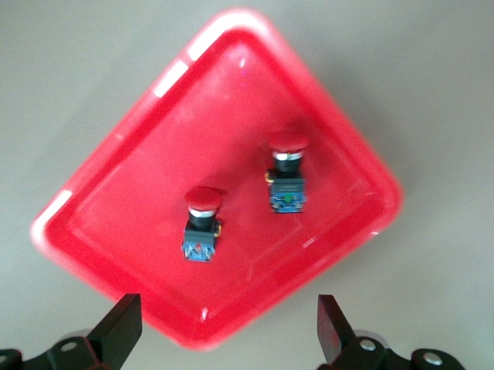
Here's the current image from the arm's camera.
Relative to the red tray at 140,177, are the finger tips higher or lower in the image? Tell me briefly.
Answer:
In the image, the finger tips appear lower than the red tray at 140,177.
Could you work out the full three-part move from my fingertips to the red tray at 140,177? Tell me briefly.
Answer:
I'd say 4.2 in to the left, 2.4 in up and 6.3 in forward.
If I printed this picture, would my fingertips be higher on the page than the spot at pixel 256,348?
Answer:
Yes.
